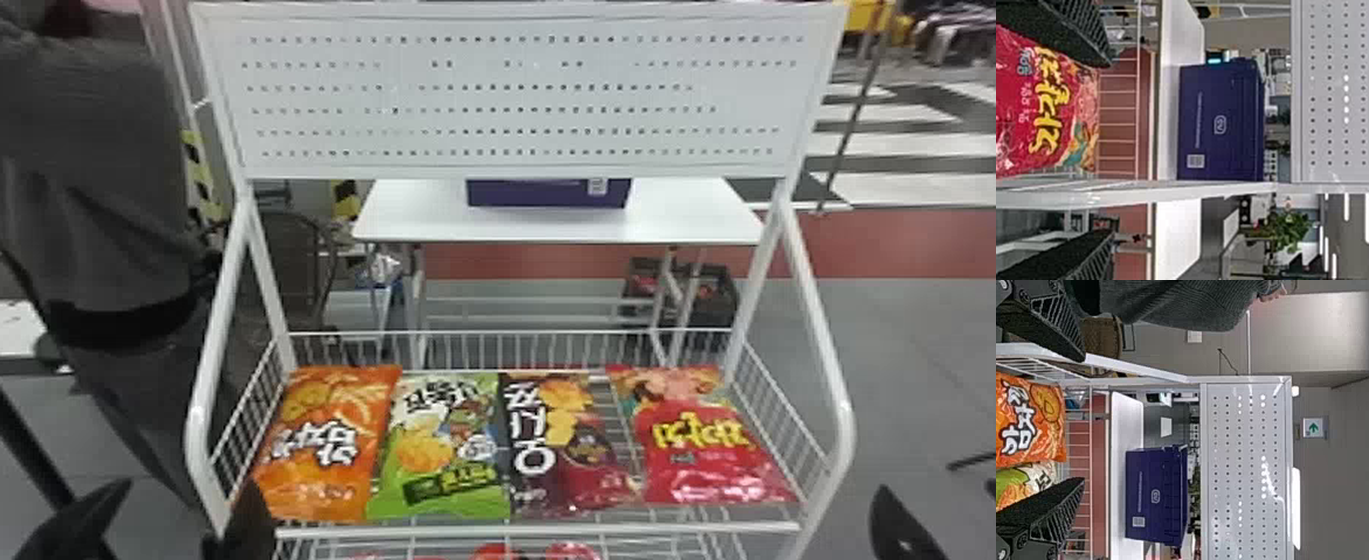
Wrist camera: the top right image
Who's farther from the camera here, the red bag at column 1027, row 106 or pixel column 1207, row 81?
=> pixel column 1207, row 81
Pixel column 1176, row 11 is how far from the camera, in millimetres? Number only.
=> 1474
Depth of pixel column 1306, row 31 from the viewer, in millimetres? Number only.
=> 526
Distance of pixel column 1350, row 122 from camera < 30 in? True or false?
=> True.
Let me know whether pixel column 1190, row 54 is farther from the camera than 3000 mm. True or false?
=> False.
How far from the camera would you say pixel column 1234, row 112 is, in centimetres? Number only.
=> 139.3
